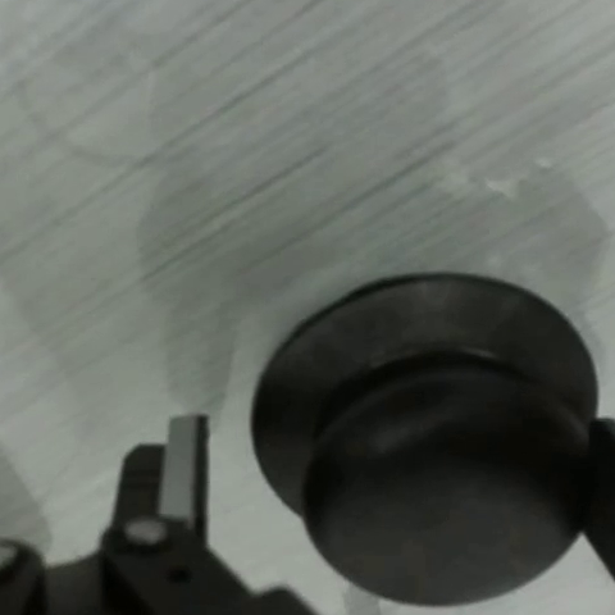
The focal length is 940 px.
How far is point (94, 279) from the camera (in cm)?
19.0
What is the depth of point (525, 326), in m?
0.18
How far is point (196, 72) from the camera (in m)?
0.17
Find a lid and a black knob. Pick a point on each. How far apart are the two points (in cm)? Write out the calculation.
Lid: pixel (160, 114), depth ≈ 17.1 cm
Black knob: pixel (428, 387), depth ≈ 16.0 cm
Offset in the image plane ≈ 6.8 cm
Depth offset = 17.1 - 16.0 = 1.1 cm
Total distance = √(offset in the image plane² + depth offset²) = √(6.8² + 1.1²) = 6.9 cm
